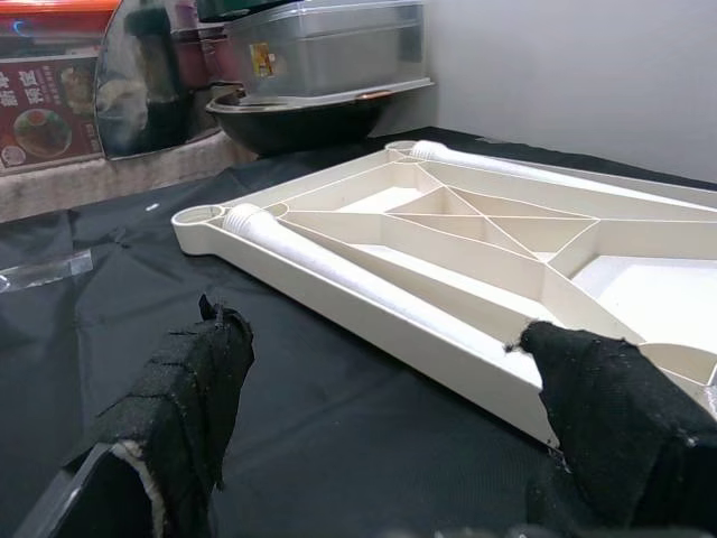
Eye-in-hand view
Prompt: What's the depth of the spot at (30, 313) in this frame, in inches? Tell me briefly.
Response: The camera sees the spot at (30, 313) at a depth of 14.1 inches.

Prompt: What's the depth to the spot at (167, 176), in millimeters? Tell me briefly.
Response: The spot at (167, 176) has a depth from the camera of 891 millimeters.

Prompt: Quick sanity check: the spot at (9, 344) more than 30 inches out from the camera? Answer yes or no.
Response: No

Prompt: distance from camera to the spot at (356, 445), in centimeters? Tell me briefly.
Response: Measured from the camera, the spot at (356, 445) is 22.7 centimeters away.

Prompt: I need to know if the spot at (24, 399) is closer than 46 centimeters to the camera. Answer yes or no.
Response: Yes

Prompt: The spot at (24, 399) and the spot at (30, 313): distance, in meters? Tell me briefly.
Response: The real-world distance between the spot at (24, 399) and the spot at (30, 313) is approximately 0.116 meters.

